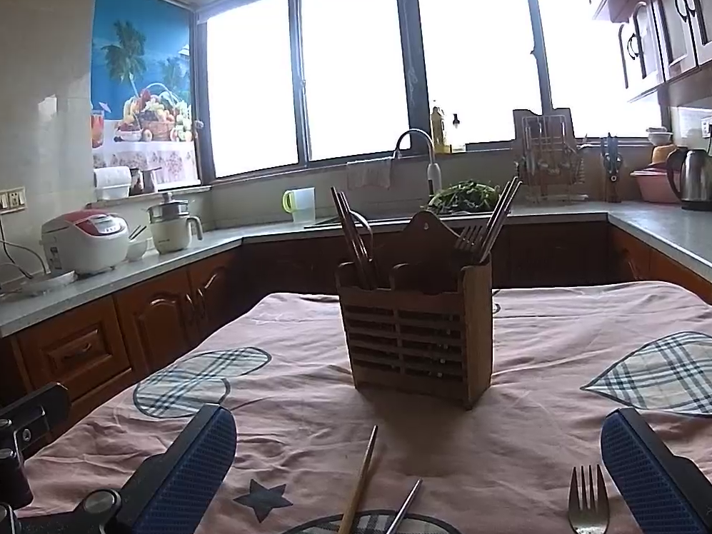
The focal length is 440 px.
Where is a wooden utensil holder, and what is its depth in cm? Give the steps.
Location: (408, 340)
Edge pixels: (346, 335), (491, 335)
Apparent size = 491 - 346 = 145 px
True size ~ 15.5 cm
Distance from the camera = focal length * true size / apparent size = 440 * 15.5 / 145 = 47.0 cm
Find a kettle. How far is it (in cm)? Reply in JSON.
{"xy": [693, 163], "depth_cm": 132.0}
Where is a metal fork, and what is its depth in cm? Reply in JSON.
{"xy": [586, 510], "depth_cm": 25.1}
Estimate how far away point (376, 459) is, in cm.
34.3
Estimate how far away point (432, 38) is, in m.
2.087
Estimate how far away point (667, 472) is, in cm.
7.7
